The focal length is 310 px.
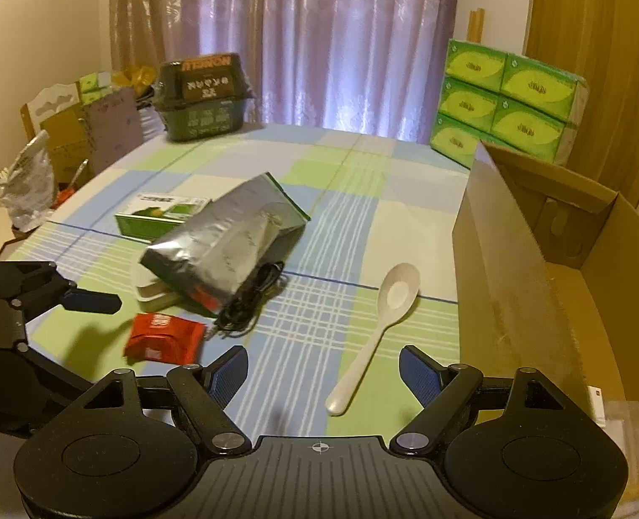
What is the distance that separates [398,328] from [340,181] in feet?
0.87

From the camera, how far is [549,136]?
373 millimetres

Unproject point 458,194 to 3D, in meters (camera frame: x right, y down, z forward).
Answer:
(0.218, -0.104, 0.456)

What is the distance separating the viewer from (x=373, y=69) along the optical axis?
1.23 m

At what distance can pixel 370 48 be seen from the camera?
1.16 metres

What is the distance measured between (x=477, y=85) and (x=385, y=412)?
551mm

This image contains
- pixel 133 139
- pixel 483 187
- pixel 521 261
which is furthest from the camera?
pixel 133 139

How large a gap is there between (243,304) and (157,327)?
76 mm

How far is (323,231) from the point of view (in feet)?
1.17

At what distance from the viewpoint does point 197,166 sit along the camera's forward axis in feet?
1.58

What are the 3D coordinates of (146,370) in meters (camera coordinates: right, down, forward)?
(-0.134, 0.084, 0.206)

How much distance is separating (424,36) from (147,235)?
1362 millimetres

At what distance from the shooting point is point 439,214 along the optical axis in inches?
15.88

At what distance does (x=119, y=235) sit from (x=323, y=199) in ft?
0.89

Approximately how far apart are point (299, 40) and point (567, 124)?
48.70 inches

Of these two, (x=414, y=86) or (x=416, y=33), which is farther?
(x=414, y=86)

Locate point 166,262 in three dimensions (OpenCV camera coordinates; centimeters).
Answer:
(-12.4, 0.1, 23.6)

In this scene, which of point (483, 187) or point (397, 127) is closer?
point (483, 187)

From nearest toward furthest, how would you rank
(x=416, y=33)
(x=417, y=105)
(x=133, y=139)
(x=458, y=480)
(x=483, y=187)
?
(x=458, y=480), (x=483, y=187), (x=416, y=33), (x=133, y=139), (x=417, y=105)

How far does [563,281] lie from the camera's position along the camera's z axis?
309mm

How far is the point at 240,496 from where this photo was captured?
3.8 cm

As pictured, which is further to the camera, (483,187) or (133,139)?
(133,139)

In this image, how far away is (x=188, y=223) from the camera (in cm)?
26.1
